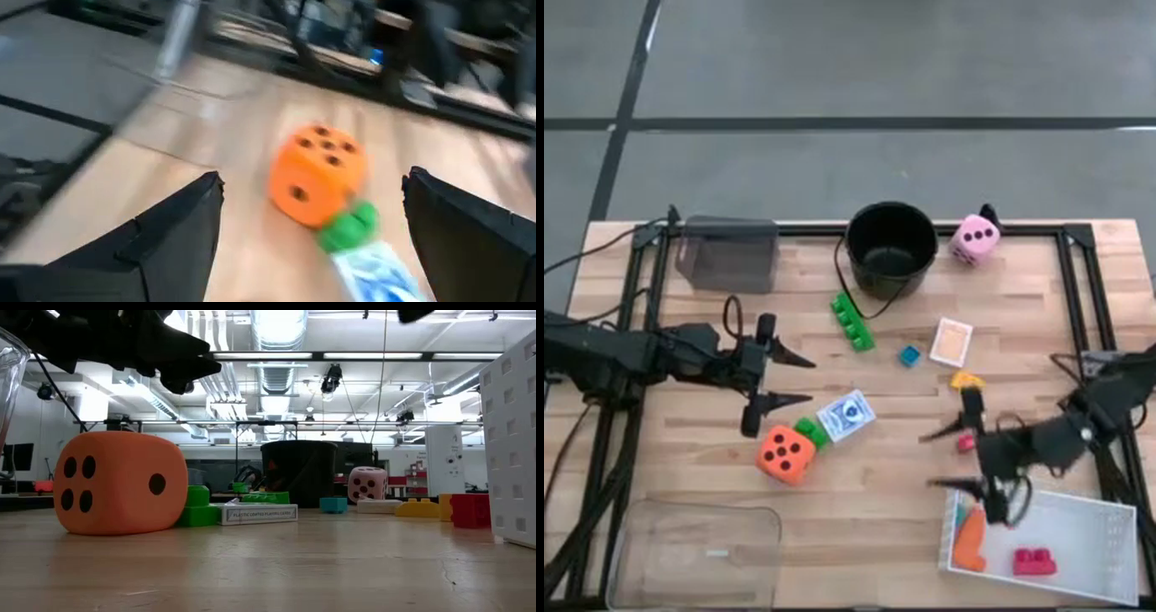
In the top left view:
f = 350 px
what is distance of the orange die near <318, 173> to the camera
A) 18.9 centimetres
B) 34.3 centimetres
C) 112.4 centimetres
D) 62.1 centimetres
B
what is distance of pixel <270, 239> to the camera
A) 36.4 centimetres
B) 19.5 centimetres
A
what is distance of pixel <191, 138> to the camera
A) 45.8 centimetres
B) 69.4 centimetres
A
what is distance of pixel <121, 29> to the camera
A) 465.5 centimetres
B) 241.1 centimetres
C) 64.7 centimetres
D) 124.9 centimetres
C
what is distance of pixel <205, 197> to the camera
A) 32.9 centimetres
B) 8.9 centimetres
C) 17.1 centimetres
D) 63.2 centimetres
B
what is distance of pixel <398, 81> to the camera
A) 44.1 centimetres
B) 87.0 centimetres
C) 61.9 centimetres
C
